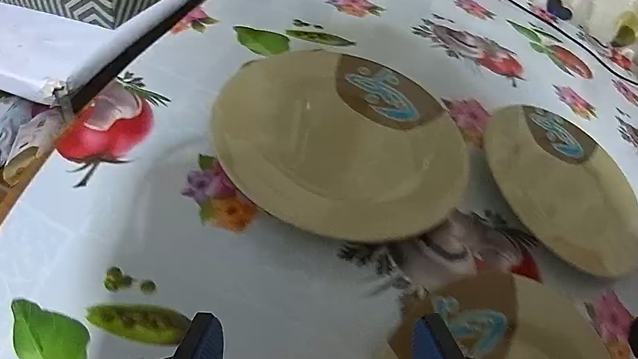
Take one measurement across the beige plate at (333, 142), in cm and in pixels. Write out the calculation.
Real span ≈ 14.6 cm
Edges: (215, 101), (463, 191)
Span in pixels = √((463 − 215)² + (191 − 101)²) = 264 px
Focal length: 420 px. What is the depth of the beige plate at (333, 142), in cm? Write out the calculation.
Depth = focal length × real span ÷ span in pixels = 420 × 14.6 ÷ 264 = 23.2 cm
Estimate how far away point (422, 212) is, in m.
0.208
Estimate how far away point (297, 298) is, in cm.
18.6
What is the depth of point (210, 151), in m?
0.225
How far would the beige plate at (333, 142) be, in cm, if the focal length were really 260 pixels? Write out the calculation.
Depth = focal length × real span ÷ span in pixels = 260 × 14.6 ÷ 264 = 14.4 cm
